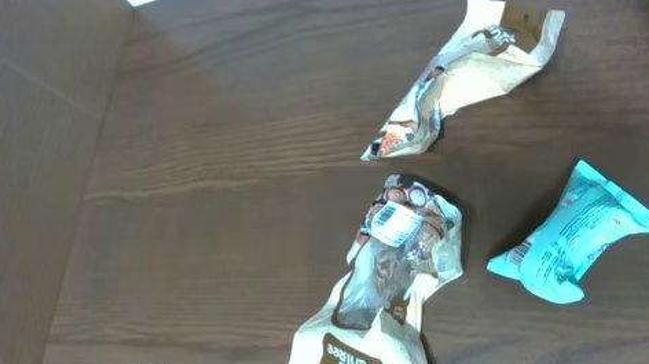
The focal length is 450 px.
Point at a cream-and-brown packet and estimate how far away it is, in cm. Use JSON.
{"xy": [497, 51], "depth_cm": 40.6}
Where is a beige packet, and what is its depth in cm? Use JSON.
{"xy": [359, 360], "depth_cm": 37.6}
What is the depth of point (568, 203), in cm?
36.0
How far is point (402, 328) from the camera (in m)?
0.385
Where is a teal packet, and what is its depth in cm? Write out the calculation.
Pixel: (597, 214)
Endpoints: (532, 292), (623, 191)
Apparent span = sqrt((623 - 532)^2 + (292 - 191)^2) = 136 px
True span ≈ 11.4 cm
Distance = focal length * true span / apparent span = 450 * 11.4 / 136 = 37.7 cm
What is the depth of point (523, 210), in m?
0.413
